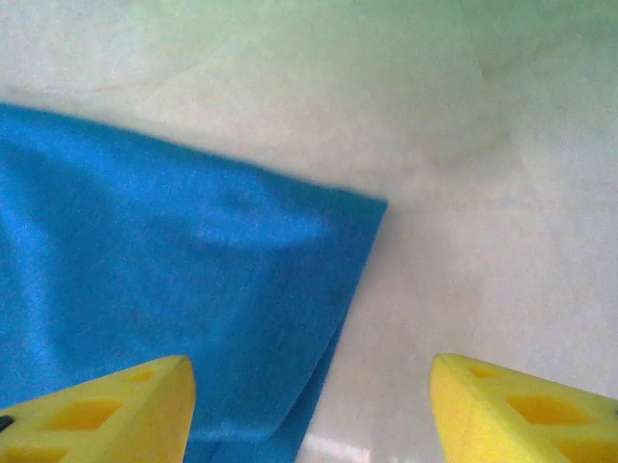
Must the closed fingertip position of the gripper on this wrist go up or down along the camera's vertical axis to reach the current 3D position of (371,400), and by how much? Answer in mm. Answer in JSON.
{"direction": "down", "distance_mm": 25}

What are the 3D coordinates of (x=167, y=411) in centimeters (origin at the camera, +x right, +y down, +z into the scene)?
(-2.9, 3.7, 7.9)

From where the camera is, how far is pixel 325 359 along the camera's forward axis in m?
0.138

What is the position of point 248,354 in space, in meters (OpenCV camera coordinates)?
(-0.021, 0.046, 0.143)

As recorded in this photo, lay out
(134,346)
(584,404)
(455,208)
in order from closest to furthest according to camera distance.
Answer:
(584,404), (455,208), (134,346)

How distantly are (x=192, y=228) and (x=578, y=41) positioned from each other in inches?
5.61

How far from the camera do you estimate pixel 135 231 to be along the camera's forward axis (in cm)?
15.2

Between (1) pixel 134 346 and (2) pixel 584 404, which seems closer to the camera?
(2) pixel 584 404

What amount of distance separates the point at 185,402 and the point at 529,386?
0.074m

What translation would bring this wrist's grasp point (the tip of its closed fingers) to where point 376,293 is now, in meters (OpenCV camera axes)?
(0.023, -0.014, 0.039)

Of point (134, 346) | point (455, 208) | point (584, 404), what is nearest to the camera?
point (584, 404)

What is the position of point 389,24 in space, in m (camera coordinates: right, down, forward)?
(0.029, -0.070, 0.127)

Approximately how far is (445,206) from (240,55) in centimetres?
9.1

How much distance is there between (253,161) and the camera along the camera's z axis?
140mm

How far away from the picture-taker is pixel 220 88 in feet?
0.465

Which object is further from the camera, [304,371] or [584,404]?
[304,371]

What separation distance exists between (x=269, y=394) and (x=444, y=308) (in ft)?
0.233

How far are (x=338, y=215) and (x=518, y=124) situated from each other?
0.210 feet

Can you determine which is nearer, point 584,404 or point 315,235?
point 584,404

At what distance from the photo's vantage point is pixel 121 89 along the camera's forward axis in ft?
0.496

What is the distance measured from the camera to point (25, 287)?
0.165 meters

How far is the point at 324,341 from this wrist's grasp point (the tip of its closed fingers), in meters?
0.045

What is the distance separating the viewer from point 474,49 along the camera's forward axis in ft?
0.398

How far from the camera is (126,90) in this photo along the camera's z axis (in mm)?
151

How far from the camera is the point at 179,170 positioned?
0.146 metres

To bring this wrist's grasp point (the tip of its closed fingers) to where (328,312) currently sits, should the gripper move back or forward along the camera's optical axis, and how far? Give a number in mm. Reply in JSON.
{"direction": "forward", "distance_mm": 43}

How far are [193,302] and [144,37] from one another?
106 mm
